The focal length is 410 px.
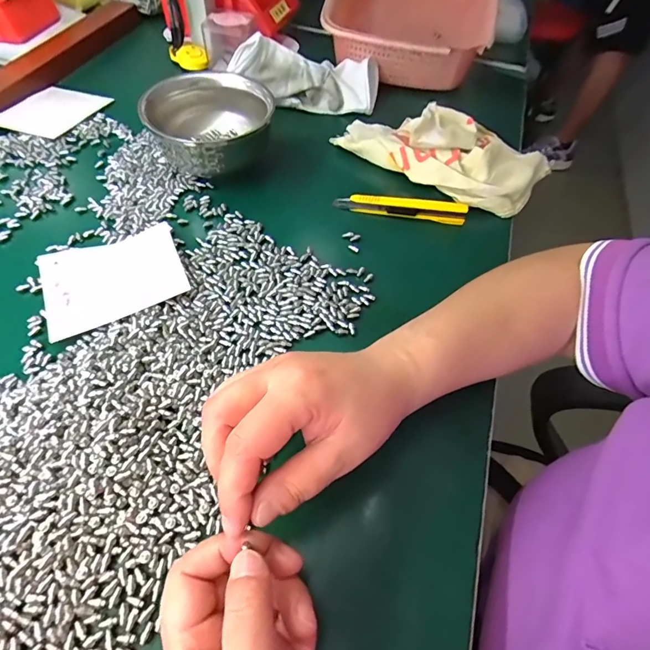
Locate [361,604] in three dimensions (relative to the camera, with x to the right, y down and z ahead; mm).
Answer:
(23, 172, 252)

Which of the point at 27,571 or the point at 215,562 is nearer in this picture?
the point at 215,562

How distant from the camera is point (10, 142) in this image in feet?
1.444

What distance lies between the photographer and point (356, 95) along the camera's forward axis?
1.699 feet

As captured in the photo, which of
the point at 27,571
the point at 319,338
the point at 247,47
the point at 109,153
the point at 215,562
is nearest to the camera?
the point at 215,562

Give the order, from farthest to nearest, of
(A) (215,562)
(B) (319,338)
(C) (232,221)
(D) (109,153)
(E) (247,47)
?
1. (E) (247,47)
2. (D) (109,153)
3. (C) (232,221)
4. (B) (319,338)
5. (A) (215,562)

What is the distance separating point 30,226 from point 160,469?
11.14 inches

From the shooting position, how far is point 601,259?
0.296m

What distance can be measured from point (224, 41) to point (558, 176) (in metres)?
1.752

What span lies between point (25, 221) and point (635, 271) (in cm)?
50.8

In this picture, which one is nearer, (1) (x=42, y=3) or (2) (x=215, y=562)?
(2) (x=215, y=562)

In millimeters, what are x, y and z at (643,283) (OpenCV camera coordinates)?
(206, -27, 266)

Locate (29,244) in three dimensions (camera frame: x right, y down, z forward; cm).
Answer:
(-26.9, -7.3, 37.3)

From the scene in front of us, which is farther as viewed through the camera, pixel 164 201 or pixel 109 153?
pixel 109 153

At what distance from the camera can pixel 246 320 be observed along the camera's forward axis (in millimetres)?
334

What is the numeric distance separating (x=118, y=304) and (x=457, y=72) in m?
0.501

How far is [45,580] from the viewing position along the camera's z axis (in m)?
0.228

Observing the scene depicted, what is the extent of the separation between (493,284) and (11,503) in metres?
0.351

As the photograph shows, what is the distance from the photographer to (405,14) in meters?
0.775

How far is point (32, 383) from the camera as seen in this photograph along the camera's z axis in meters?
0.290

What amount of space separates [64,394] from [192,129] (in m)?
0.304

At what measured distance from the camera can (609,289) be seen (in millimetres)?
283

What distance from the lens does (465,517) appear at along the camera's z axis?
0.269 metres
